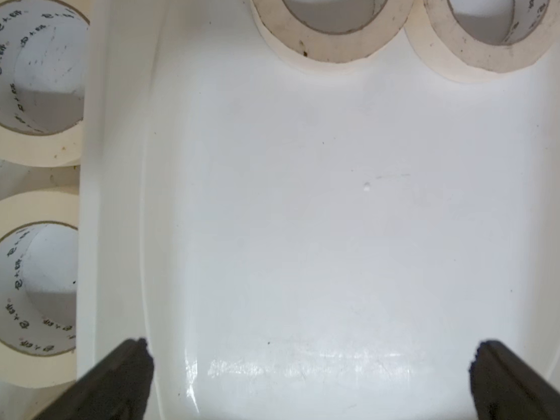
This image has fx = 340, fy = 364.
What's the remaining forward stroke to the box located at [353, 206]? About 16.2 cm.
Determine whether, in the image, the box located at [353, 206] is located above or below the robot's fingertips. Above.
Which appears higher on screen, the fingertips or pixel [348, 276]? Pixel [348, 276].
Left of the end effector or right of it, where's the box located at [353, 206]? Right.
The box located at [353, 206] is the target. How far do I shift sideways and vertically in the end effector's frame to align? Right by 3.2 cm; down by 5.9 cm.
